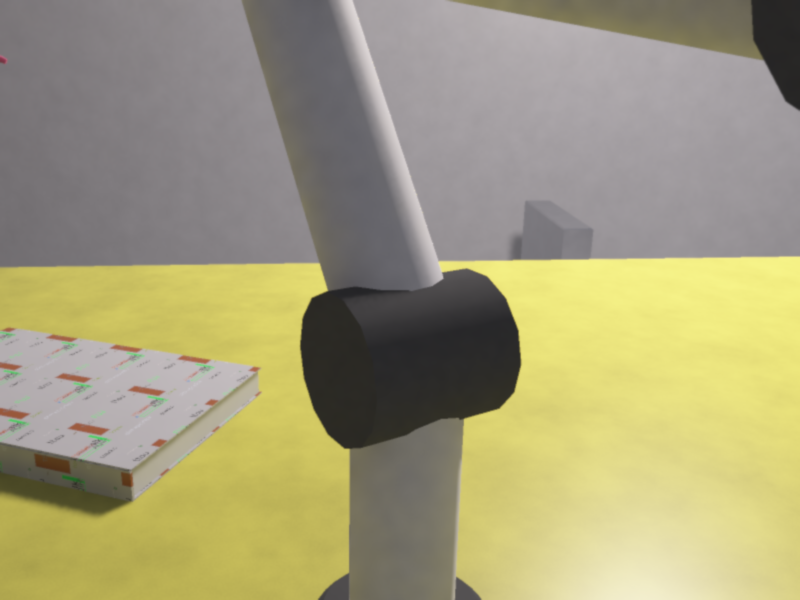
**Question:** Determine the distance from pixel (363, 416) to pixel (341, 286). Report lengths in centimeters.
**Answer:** 5.0 centimeters.

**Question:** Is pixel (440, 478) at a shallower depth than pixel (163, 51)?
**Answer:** Yep.

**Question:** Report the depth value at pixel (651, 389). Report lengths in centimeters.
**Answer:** 65.2 centimeters.

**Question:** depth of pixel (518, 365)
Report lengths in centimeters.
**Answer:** 30.1 centimeters.

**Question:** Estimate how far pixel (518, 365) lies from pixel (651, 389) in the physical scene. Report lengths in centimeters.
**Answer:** 38.7 centimeters.

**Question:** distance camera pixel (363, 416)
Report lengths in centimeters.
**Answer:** 28.0 centimeters.

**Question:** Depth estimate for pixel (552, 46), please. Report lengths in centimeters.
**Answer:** 272.1 centimeters.

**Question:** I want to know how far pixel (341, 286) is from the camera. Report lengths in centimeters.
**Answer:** 30.0 centimeters.

